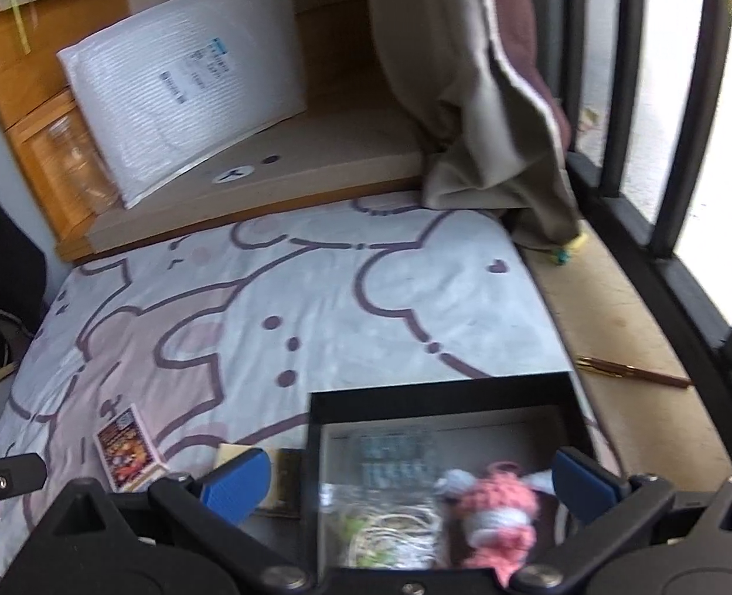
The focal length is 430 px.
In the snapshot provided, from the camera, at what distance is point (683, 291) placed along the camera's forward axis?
1.109ft

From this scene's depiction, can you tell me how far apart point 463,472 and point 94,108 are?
722 mm

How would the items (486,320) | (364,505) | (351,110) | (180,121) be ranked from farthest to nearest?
(351,110)
(180,121)
(486,320)
(364,505)

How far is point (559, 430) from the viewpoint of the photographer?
306 mm

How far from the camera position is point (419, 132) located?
25.34 inches

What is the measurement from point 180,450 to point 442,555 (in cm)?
25.0

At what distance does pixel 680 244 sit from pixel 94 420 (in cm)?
65.8

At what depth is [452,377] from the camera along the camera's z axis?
378 mm

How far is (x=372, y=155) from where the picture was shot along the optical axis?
1.935 ft

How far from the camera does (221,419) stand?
1.237 ft

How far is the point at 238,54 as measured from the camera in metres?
0.67

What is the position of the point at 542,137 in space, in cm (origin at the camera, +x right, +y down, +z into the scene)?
(21.3, -20.4, 48.4)

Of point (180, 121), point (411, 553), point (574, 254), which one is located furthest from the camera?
point (180, 121)

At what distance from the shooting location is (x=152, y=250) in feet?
2.05

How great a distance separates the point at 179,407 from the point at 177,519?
14.40 inches

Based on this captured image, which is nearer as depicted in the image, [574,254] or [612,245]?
[612,245]

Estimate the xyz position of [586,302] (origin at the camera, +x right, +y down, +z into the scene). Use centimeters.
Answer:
(27.2, 0.2, 49.1)

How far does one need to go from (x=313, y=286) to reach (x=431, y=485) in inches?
10.69

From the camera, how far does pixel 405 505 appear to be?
0.909ft

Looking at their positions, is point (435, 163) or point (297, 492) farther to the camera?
point (435, 163)

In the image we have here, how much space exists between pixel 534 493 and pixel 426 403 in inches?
4.14

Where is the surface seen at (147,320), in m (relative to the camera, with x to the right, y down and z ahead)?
(-0.279, 0.023, 0.504)

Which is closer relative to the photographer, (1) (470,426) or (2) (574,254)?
(1) (470,426)
